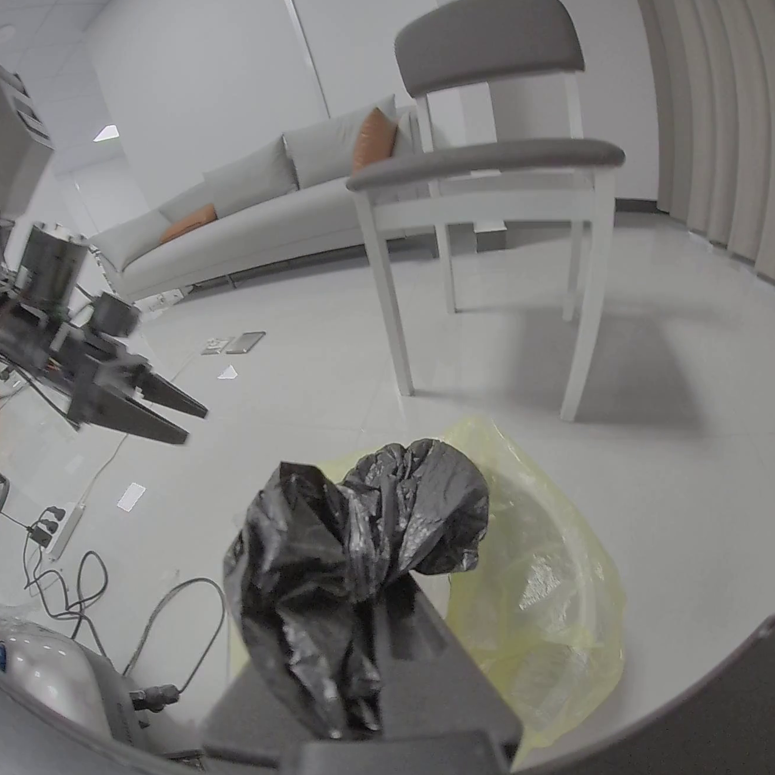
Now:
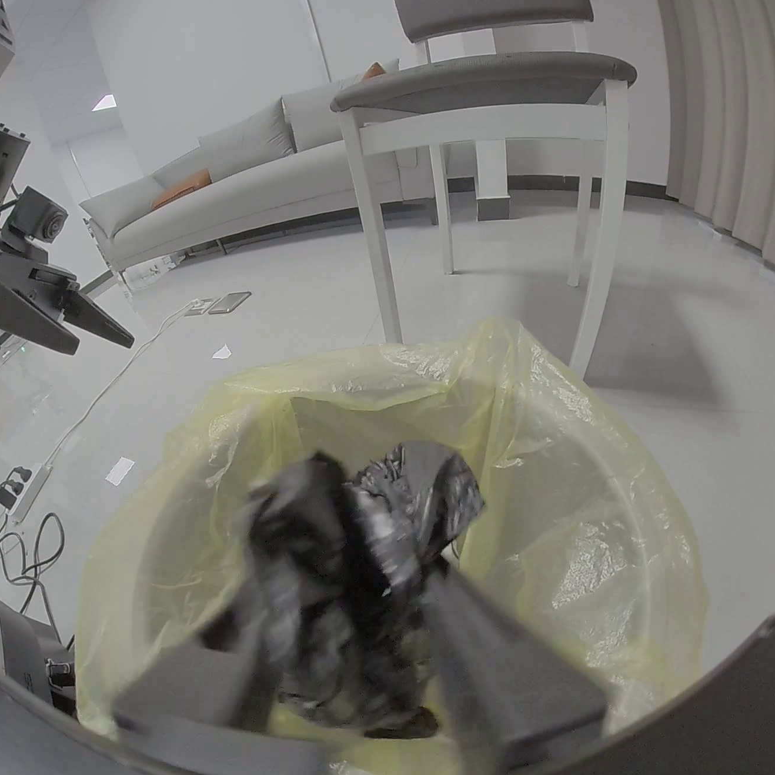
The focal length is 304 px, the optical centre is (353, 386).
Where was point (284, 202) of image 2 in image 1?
[290, 240]
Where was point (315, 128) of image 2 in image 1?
[317, 166]
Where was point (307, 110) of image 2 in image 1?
[308, 148]
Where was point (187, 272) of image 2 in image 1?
[197, 306]
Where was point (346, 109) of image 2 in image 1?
[359, 190]
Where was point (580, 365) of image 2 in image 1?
[572, 404]
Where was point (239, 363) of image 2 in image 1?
[259, 410]
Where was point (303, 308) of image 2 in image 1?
[318, 350]
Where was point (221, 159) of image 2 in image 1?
[226, 194]
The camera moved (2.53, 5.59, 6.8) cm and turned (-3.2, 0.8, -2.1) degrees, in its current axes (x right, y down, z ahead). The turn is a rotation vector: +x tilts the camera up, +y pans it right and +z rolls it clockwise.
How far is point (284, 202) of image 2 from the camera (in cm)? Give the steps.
Same point in image 1: (290, 240)
Lens distortion: too large to triangulate
Estimated depth ≈ 128.3 cm
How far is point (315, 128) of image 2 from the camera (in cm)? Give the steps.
Same point in image 1: (317, 166)
Lens distortion: too large to triangulate
Estimated depth ≈ 137.5 cm
